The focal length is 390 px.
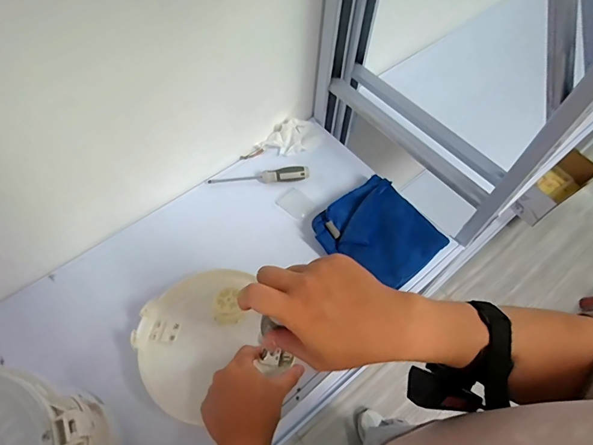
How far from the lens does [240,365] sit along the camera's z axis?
46.5 centimetres

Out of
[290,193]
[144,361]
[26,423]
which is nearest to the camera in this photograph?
[26,423]

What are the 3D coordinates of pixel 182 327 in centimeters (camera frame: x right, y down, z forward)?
(-16.3, 15.0, 55.6)

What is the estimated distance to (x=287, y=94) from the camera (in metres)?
0.76

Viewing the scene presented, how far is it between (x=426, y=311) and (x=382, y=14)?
582 mm

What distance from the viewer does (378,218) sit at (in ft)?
2.21

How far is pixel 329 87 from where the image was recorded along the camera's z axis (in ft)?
2.54

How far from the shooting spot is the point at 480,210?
0.63m

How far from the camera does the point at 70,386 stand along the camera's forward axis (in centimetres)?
58.3

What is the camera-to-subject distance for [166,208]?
2.373 ft

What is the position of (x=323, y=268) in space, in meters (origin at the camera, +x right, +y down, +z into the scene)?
(0.024, 0.040, 0.341)

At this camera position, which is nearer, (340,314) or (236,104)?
(340,314)

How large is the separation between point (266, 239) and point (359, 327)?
0.43 metres

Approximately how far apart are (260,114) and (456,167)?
1.241ft

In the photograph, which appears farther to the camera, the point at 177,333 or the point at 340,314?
the point at 177,333

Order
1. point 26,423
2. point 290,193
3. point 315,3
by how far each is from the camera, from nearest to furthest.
point 26,423, point 315,3, point 290,193

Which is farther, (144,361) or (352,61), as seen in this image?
(352,61)

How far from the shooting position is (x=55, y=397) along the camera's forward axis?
37.5 cm

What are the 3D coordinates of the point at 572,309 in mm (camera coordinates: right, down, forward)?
(1358, 428, 1919)

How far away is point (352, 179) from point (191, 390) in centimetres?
47.0

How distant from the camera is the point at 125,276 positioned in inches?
27.28

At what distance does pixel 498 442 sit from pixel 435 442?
0.07 m

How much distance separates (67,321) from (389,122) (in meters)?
0.64
